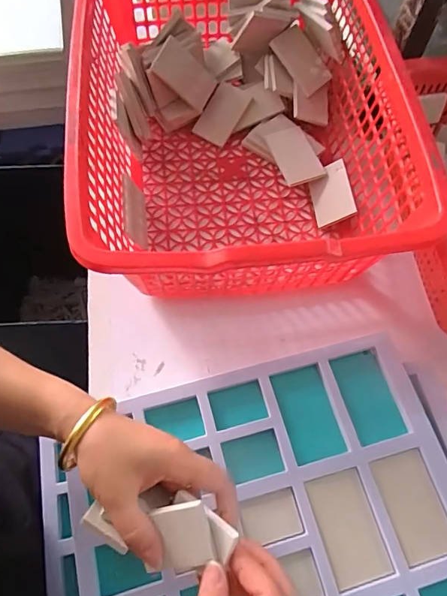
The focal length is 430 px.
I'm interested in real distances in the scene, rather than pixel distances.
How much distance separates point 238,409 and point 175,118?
422 millimetres

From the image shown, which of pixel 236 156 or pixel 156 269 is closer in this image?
pixel 156 269

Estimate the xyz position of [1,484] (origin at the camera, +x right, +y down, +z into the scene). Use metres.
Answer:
(-0.224, 0.186, 0.436)

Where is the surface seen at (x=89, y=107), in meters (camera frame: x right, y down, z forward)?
(-0.145, -0.208, 0.457)

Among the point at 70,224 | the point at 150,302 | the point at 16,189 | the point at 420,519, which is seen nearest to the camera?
the point at 70,224

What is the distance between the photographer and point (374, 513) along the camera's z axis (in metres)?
0.40

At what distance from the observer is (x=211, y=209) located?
1.917 ft

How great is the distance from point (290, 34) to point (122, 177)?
302 millimetres

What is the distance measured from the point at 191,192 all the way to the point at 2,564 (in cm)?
46.1

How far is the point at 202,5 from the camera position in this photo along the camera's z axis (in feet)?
1.96

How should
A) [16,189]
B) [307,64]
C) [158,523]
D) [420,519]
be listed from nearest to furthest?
[158,523]
[420,519]
[307,64]
[16,189]

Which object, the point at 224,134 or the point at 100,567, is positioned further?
the point at 224,134

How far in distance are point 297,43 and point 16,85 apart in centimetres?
102.8

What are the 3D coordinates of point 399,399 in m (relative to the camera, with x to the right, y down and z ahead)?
(0.178, 0.102, 0.441)

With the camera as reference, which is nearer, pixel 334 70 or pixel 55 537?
pixel 55 537

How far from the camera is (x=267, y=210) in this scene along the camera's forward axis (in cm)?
58.4

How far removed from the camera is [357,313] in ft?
1.74

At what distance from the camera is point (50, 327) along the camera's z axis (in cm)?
72.1

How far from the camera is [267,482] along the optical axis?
407 millimetres

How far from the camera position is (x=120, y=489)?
29.9cm

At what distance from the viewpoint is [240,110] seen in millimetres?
620

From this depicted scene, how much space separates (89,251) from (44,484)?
0.24 meters

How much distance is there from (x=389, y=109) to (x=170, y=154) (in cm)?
29.9
